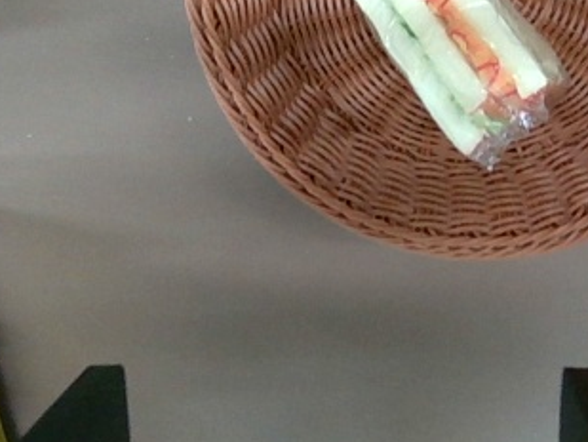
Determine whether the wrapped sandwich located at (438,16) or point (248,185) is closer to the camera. the wrapped sandwich located at (438,16)
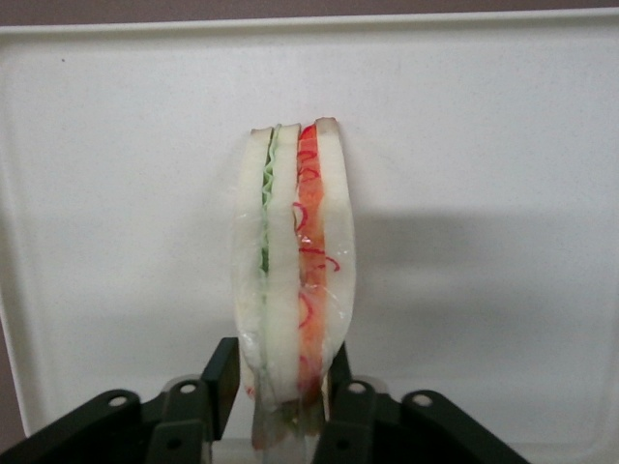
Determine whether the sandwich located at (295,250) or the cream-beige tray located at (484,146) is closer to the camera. the sandwich
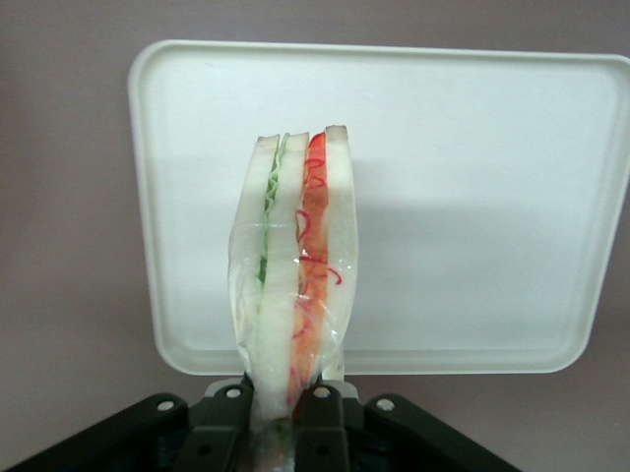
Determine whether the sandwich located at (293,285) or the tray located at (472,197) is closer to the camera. the sandwich
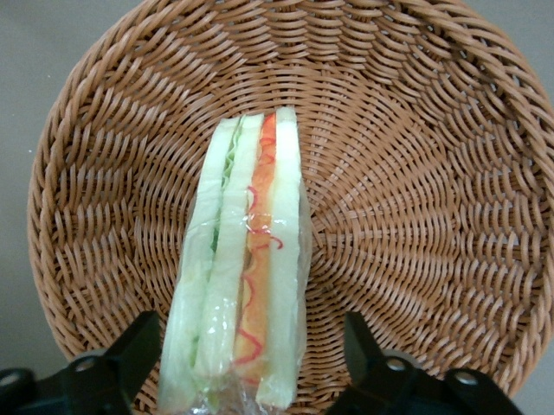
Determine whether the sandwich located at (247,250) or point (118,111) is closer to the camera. the sandwich located at (247,250)
